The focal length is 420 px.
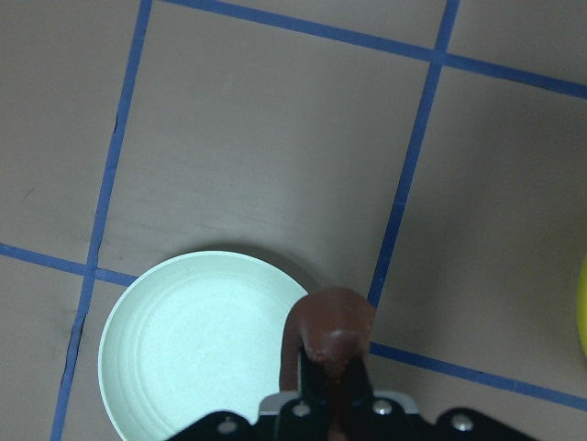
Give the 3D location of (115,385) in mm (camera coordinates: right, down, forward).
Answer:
(-155, 140, 359)

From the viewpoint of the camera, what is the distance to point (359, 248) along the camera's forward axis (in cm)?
35.1

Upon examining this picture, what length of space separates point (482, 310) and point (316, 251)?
0.472ft

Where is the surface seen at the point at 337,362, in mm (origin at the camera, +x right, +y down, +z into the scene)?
(14, 49, 146)

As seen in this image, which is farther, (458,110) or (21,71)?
(21,71)

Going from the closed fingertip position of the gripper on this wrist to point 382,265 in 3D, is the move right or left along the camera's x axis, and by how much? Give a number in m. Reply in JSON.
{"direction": "right", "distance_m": 0.058}

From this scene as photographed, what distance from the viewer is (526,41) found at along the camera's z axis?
0.328 m

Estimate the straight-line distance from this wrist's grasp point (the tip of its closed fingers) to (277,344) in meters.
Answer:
0.207

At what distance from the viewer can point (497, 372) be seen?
350mm

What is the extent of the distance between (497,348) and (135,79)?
1.229 ft

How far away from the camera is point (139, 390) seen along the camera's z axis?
14.47 inches

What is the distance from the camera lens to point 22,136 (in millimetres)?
367

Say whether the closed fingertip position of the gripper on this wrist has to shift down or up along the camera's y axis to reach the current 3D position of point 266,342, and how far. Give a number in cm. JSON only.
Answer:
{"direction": "down", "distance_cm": 4.5}

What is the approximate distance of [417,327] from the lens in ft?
1.155

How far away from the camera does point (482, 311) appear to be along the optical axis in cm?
34.7

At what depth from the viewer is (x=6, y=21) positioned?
361mm

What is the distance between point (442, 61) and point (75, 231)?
1.110 ft

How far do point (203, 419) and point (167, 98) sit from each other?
0.301 metres

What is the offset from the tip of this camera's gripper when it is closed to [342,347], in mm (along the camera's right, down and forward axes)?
(4, -14, -14)

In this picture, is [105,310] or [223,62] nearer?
[223,62]

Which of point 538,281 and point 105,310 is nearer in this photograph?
point 538,281

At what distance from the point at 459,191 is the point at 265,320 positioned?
7.55 inches

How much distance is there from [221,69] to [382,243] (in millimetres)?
194

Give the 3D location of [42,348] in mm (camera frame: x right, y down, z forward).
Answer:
(-230, 116, 381)

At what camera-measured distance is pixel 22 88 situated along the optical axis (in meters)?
0.364
